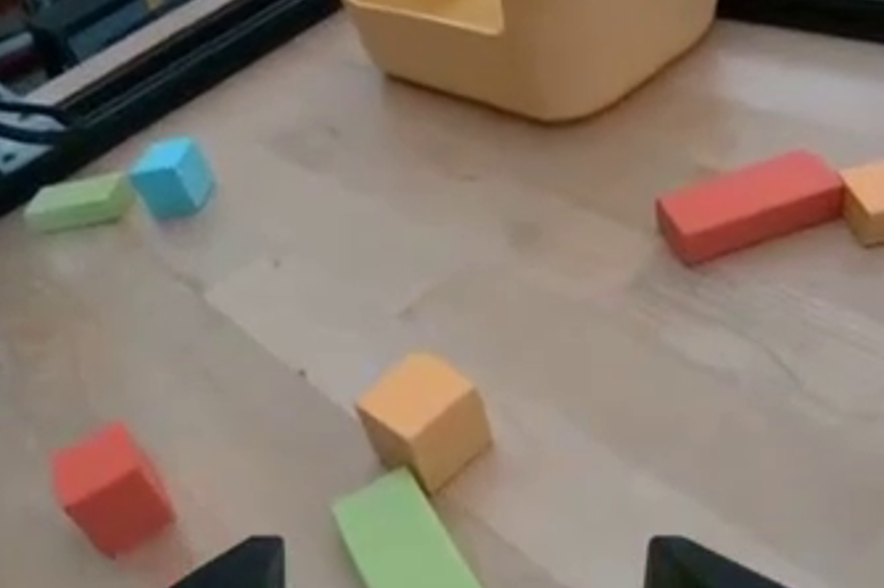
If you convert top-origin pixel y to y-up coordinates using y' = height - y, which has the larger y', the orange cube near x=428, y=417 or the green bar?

The orange cube

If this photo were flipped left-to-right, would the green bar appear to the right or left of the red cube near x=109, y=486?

Left

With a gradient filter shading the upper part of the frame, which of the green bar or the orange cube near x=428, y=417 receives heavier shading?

The orange cube

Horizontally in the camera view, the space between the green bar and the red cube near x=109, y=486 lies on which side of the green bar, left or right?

Left

